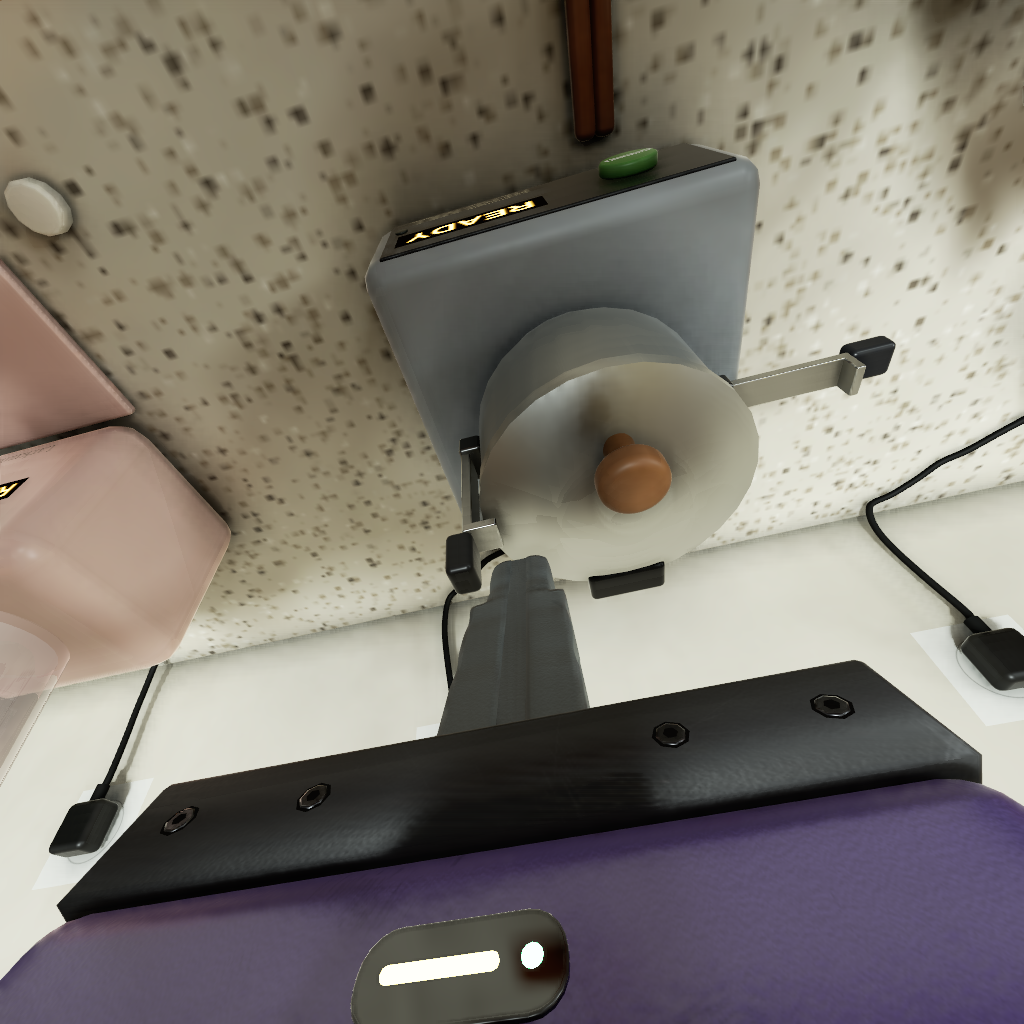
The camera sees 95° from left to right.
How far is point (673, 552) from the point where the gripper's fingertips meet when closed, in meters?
0.09

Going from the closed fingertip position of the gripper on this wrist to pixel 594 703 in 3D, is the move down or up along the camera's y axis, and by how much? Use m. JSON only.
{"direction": "down", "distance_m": 0.141}

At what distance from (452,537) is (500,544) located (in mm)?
23

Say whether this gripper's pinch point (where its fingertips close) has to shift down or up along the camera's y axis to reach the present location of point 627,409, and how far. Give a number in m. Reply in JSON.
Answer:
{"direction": "up", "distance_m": 0.067}

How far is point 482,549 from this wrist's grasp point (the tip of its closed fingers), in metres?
0.04

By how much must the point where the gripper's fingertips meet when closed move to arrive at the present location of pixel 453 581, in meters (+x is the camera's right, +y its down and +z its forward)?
(-0.029, -0.001, 0.008)

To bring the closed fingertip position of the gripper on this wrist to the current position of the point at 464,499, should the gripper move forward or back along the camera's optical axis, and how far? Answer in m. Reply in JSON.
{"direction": "forward", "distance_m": 0.035}

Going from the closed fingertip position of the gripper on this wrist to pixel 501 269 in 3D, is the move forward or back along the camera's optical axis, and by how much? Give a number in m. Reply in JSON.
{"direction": "forward", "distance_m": 0.036}

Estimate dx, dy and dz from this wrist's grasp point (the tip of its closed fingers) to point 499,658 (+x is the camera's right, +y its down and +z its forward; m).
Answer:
(-0.008, 0.006, -0.072)

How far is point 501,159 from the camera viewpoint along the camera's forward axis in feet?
0.85

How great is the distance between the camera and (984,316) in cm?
34.8

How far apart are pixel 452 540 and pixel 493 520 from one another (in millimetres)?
20

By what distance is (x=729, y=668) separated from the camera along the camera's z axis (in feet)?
1.35

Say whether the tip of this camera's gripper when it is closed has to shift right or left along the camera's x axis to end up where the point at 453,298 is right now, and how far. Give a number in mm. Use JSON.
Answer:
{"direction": "left", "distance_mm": 34}

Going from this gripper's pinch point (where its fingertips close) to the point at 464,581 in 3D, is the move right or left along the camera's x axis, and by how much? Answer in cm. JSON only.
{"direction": "left", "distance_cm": 2.5}

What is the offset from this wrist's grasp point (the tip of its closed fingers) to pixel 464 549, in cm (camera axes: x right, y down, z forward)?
(-2.5, -1.4, 1.0)

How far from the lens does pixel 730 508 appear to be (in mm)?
219

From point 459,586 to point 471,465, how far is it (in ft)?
0.24

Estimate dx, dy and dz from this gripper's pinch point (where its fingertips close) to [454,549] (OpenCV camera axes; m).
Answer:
(-0.029, -0.014, 0.012)

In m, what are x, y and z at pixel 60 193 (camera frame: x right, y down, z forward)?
(-0.243, -0.172, 0.252)
